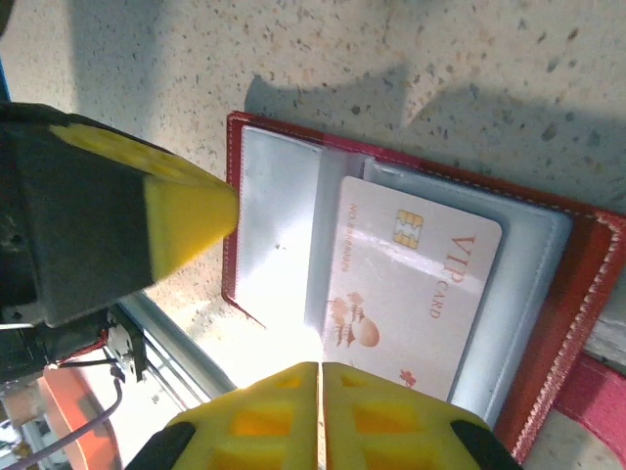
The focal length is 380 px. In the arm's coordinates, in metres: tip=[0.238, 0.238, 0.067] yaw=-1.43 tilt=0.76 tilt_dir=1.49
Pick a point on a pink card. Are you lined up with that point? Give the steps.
Pink card: pixel (414, 257)
Spot straight below the gripper: (422, 307)
Error right in the picture ~ -0.005 m
Error up in the picture ~ 0.017 m
Picture right, in the arm's axes = (cos(yaw), sin(yaw)) = (cos(-1.43), sin(-1.43)) = (0.140, -0.990)
Picture up, in the arm's axes = (-sin(yaw), cos(yaw)) = (0.990, 0.140)
Move = error right * picture right + error up * picture up = -0.005 * (0.140, -0.990) + 0.017 * (0.990, 0.140) = (0.016, 0.007) m
Goal = tip + move = (0.238, 0.238) + (0.016, 0.007) = (0.254, 0.245) m
Length of the move = sqrt(0.016**2 + 0.007**2) = 0.017 m
Lined up (within 0.02 m)? 0.017 < 0.02, so yes
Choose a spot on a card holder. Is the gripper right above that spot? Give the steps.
Card holder: pixel (592, 259)
Spot straight below the gripper: (422, 307)
Error right in the picture ~ 0.042 m
Error up in the picture ~ 0.026 m
Picture right, in the arm's axes = (cos(yaw), sin(yaw)) = (cos(-1.43), sin(-1.43)) = (0.140, -0.990)
Picture up, in the arm's axes = (-sin(yaw), cos(yaw)) = (0.990, 0.140)
Move = error right * picture right + error up * picture up = 0.042 * (0.140, -0.990) + 0.026 * (0.990, 0.140) = (0.032, -0.038) m
Goal = tip + move = (0.238, 0.238) + (0.032, -0.038) = (0.270, 0.200) m
Length of the move = sqrt(0.032**2 + (-0.038)**2) = 0.050 m
Lined up (within 0.02 m)? 0.050 >= 0.02, so no
